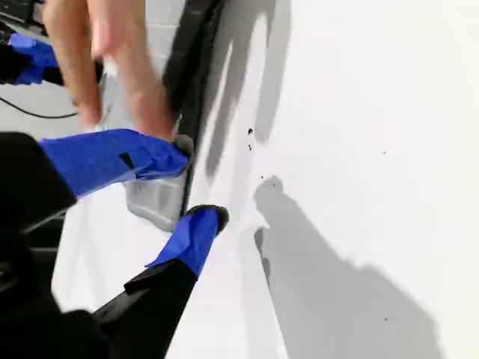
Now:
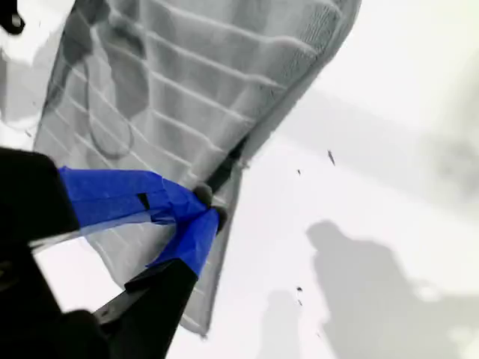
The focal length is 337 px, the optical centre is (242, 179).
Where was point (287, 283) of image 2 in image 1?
[244, 138]
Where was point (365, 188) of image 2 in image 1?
out of view
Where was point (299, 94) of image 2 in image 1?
out of view
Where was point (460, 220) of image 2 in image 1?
out of view
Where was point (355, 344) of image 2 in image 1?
[304, 176]
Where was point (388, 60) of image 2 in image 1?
out of view
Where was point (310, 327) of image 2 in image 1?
[262, 179]
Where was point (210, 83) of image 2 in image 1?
out of view
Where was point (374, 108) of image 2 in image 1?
out of view
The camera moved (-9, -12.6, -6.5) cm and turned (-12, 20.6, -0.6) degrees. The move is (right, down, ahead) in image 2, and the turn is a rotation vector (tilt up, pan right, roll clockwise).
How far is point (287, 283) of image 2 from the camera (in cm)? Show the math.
Match in image 1: (244, 138)
Lens distortion: small
Without the rotation = (244, 138) rotated by (12, -20.6, 0.6) degrees = (115, 56)
Disparity in y = 56 - 283 = -227 px
Pixels from centre = 56 - 179 = -123 px
Depth = (focal length * move down - pixels from centre * move ahead) / disparity = (337 * (-12.6) - (-123) * (-6.5)) / (-227) = (-4246.2 - 799.5) / (-227) = -5045.7 / (-227) = 22.2 cm
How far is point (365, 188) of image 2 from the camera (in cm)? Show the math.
Match in image 1: out of view, so can't triangulate
Depth ~ 19.2 cm
